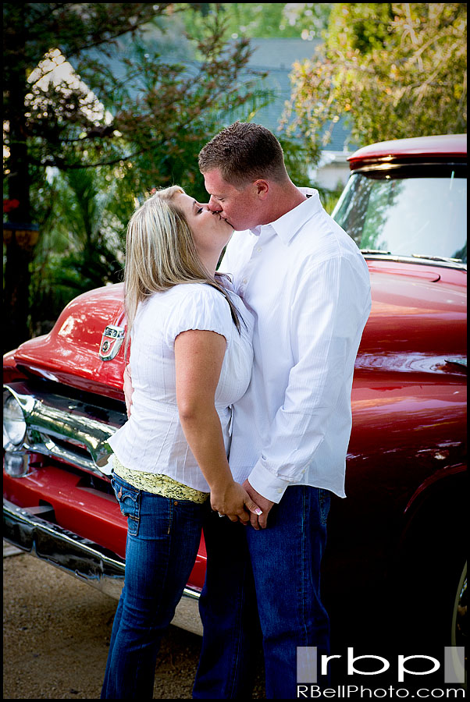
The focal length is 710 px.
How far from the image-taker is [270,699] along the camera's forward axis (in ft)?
6.77

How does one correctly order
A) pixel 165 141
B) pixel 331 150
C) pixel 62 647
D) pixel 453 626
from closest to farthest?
pixel 453 626 → pixel 62 647 → pixel 165 141 → pixel 331 150

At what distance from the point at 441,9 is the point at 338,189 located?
7.86 feet

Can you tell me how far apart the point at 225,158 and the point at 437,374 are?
1.26 meters

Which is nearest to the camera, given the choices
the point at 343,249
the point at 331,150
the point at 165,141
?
the point at 343,249

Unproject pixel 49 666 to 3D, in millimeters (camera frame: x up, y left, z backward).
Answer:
(-1340, 787, -3014)

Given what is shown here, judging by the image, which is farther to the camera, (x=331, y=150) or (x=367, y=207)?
(x=331, y=150)

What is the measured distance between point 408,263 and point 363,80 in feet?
21.4

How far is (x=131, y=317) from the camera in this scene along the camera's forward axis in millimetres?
2100

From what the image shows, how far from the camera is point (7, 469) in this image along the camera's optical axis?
10.4 ft

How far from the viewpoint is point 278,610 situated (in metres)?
1.99

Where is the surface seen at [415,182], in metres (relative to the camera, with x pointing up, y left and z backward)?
(0.83, -0.89, -3.49)

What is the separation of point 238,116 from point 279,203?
6.03 metres

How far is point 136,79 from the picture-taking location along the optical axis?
304 inches

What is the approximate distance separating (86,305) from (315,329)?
1544 mm

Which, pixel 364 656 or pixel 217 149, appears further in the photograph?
pixel 364 656

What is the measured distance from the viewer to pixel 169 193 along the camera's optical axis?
213cm

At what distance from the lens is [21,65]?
5754 millimetres

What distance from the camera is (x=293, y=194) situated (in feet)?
7.07

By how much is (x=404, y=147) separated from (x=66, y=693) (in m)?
2.88

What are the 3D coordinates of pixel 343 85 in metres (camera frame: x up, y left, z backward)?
(3.41, -1.39, -9.12)

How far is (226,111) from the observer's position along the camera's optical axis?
6.89 meters

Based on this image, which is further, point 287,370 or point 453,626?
point 453,626
